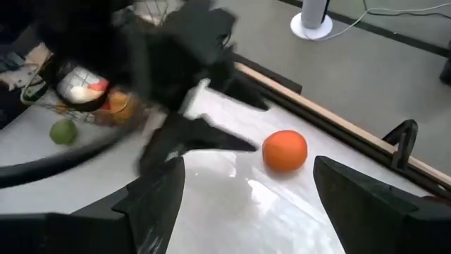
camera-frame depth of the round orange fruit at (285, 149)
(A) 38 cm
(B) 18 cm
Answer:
(A)
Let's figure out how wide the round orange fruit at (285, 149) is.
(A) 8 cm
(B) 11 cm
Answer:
(A)
